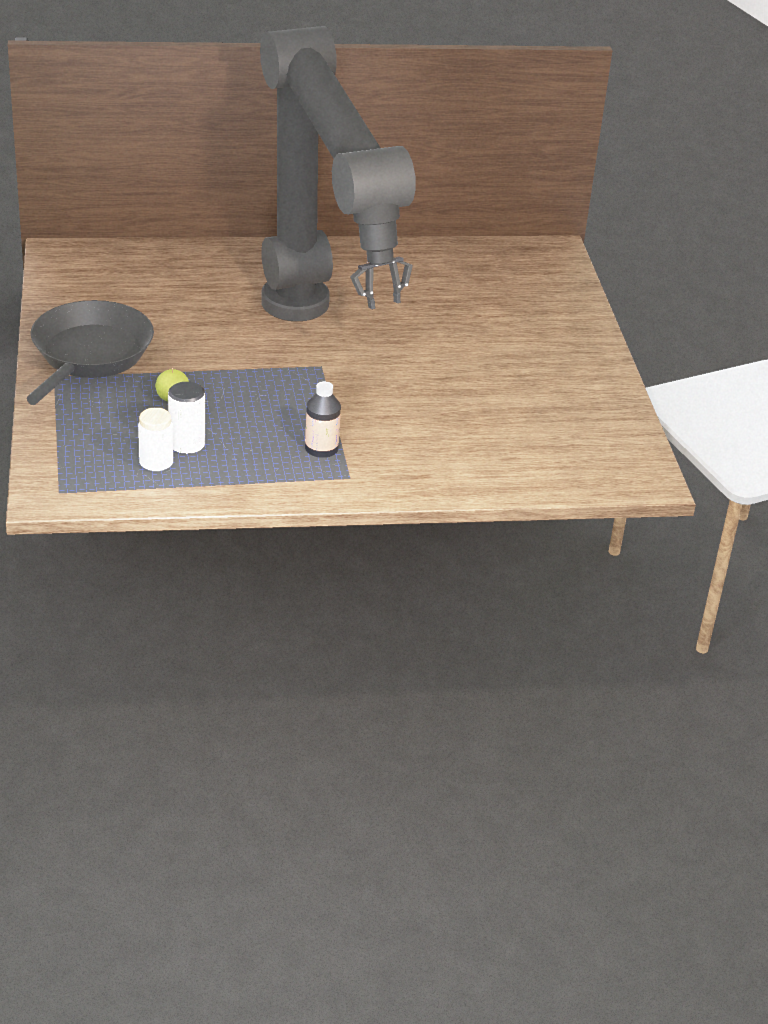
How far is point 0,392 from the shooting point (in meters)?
4.68

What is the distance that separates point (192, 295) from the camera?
369.9cm

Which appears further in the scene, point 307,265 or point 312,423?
point 307,265

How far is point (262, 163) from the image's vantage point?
380.5 cm

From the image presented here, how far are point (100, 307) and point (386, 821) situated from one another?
46.79 inches

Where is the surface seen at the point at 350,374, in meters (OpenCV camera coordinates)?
(-0.066, -0.272, 3.499)

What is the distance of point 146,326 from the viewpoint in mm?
3525

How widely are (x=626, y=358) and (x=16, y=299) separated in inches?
84.20

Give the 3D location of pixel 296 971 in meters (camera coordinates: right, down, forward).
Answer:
(-0.162, 0.848, 3.263)

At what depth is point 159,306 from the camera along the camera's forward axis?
3656 mm

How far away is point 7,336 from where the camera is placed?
490.1cm

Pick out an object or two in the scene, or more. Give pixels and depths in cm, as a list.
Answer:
- bottle (323, 422): 322.2 cm
- jar (155, 439): 315.4 cm

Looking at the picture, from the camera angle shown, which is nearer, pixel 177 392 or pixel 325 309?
pixel 177 392

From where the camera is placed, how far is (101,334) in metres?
3.55

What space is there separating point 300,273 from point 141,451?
612mm

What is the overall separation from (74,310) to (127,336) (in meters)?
0.12

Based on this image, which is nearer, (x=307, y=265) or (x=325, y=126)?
(x=325, y=126)

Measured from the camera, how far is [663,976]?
330.7 centimetres
